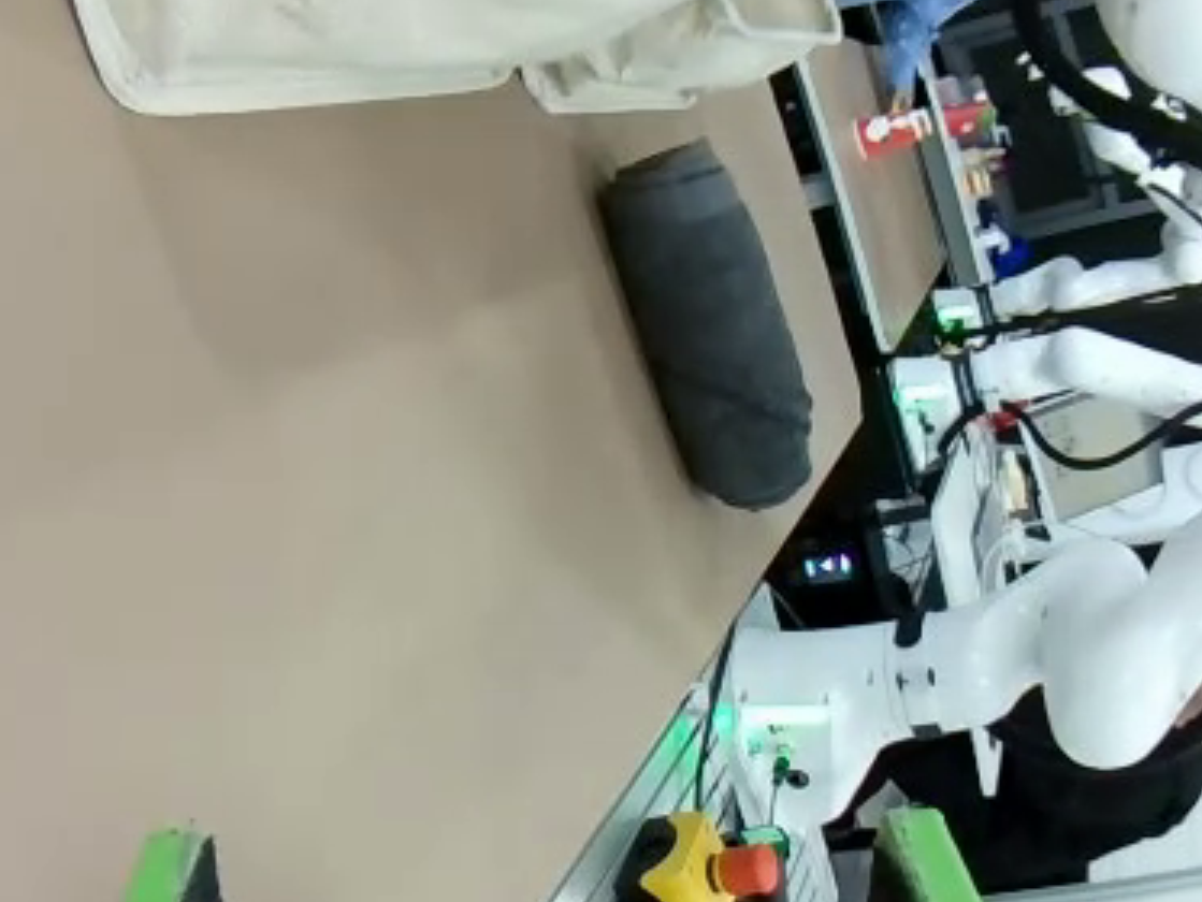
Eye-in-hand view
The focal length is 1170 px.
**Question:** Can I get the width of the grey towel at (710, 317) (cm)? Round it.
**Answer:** Around 8 cm

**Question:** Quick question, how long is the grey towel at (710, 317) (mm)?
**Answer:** Around 206 mm

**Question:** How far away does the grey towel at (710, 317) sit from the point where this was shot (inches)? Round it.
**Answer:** Around 25 in

